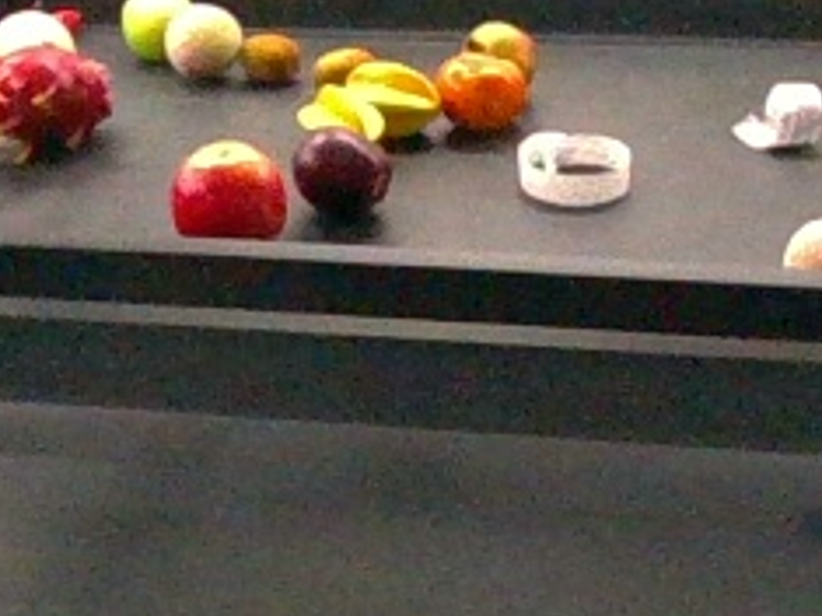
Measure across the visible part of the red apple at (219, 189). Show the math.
Real span ≈ 8.8 cm
Edge pixels: (173, 189), (285, 189)
Span in pixels = 285 - 173 = 112 px
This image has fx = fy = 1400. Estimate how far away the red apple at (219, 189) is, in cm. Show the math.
Depth = focal length * real span / span in pixels = 1400 * 8.8 / 112 = 110.0 cm
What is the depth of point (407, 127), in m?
1.30
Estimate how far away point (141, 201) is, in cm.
119.0
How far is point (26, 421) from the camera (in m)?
0.90
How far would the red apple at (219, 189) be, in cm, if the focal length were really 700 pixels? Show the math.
Depth = focal length * real span / span in pixels = 700 * 8.8 / 112 = 55.0 cm
